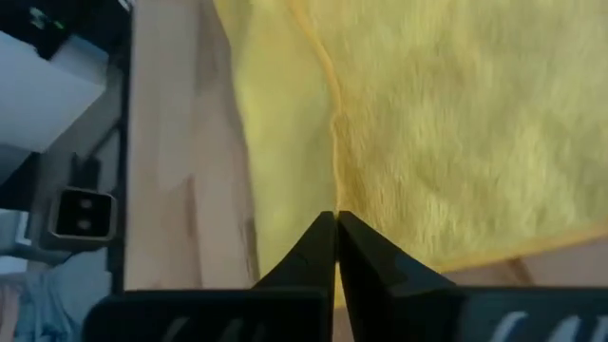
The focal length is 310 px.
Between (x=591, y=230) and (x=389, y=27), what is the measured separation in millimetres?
129

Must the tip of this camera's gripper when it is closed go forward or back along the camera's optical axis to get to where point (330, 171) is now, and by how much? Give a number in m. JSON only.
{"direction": "forward", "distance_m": 0.056}

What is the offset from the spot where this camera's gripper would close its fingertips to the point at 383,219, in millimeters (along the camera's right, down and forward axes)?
(25, 4, 34)

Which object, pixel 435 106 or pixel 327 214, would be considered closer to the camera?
pixel 327 214

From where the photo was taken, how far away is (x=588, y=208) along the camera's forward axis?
0.11m

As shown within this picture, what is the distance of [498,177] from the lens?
0.12m

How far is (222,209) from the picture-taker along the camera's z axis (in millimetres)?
207

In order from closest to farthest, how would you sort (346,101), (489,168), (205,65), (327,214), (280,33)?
(327,214)
(489,168)
(346,101)
(280,33)
(205,65)

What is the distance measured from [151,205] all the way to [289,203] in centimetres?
14.4

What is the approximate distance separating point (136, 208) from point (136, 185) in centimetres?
2.2

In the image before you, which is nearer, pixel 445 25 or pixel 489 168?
pixel 489 168

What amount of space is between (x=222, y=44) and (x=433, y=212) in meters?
0.21

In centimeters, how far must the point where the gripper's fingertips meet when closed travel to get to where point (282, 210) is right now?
7.1

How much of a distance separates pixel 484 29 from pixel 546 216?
0.285ft

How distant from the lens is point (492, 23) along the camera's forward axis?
14.0cm

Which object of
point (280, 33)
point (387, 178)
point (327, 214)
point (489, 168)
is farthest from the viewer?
point (280, 33)

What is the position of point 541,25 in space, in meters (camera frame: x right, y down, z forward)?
(0.099, -0.062, 0.128)

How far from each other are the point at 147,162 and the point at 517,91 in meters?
0.28

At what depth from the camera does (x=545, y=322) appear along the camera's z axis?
0.04 metres

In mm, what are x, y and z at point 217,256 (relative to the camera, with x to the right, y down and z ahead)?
(-58, 55, 198)

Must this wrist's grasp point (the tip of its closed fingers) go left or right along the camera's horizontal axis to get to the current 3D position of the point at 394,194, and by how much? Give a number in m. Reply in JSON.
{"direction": "right", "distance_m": 0.030}

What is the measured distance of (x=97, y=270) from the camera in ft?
0.90

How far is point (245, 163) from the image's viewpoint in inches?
8.08

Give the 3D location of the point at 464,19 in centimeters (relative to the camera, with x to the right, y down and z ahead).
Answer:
(7.5, -7.3, 14.7)

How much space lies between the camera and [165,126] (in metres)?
0.27

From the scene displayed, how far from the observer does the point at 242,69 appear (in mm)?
218

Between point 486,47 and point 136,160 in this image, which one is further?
point 136,160
